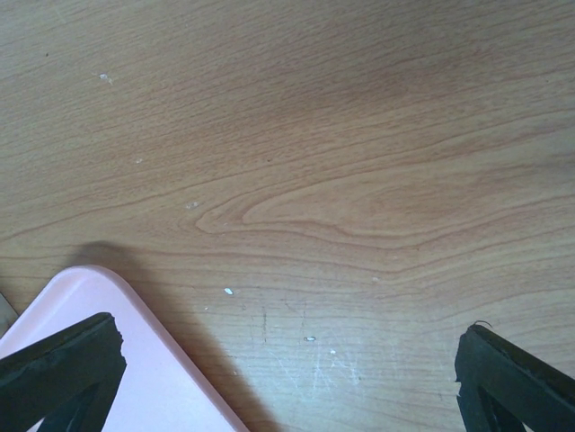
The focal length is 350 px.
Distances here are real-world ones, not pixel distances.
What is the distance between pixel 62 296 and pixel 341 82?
19.7 cm

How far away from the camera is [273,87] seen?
0.526 feet

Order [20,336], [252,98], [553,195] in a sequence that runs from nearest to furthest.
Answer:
[553,195] → [252,98] → [20,336]

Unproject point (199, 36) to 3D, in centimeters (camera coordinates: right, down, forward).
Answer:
(-4.2, -8.5, 16.6)

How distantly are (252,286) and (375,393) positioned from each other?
0.259 ft

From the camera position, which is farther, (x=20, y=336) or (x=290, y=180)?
(x=20, y=336)

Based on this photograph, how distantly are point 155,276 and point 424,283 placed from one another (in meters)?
0.139

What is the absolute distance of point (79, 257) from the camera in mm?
207

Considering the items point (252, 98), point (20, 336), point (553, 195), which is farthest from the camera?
point (20, 336)

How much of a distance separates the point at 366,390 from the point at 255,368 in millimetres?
57

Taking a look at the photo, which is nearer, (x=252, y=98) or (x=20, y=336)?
(x=252, y=98)

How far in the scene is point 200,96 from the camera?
17.1 cm

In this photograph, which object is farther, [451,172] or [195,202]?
[195,202]

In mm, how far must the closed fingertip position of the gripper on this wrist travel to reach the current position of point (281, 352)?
92

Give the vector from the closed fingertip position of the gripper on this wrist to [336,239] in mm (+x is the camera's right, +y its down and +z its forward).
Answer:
(21, -23, 68)

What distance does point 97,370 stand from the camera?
0.279ft

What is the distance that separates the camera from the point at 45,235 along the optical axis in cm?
21.2

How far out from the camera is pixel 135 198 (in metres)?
0.190

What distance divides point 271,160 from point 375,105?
52mm

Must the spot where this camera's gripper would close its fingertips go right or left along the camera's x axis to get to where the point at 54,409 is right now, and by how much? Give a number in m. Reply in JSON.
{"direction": "left", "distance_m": 0.049}

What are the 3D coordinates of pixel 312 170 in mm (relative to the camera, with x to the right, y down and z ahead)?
(11, -20, 161)

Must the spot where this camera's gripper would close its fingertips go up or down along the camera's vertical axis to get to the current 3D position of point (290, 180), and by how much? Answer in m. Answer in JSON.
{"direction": "up", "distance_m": 0.050}

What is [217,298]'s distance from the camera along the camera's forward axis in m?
0.185

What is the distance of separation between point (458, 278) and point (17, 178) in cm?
25.0

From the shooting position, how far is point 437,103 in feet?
0.469

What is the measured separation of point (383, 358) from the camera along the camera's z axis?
0.166m

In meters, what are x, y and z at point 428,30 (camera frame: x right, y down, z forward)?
(0.056, -0.074, 0.140)
